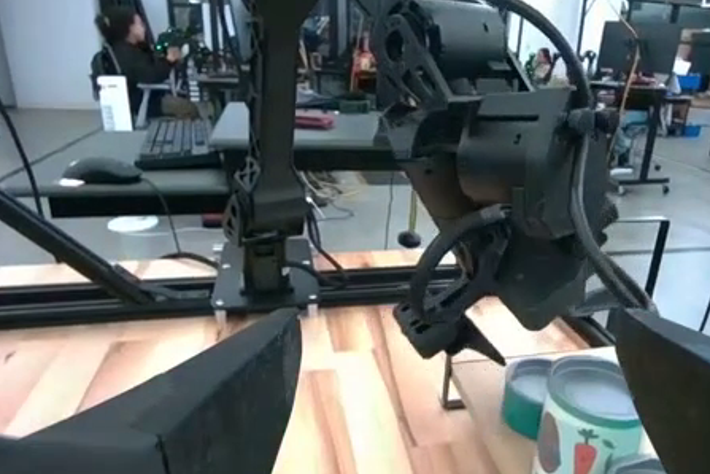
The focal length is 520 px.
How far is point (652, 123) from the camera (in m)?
3.889
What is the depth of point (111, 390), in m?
0.482
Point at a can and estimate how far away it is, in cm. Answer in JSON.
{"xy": [590, 425], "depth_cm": 28.8}
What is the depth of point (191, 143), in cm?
108.4
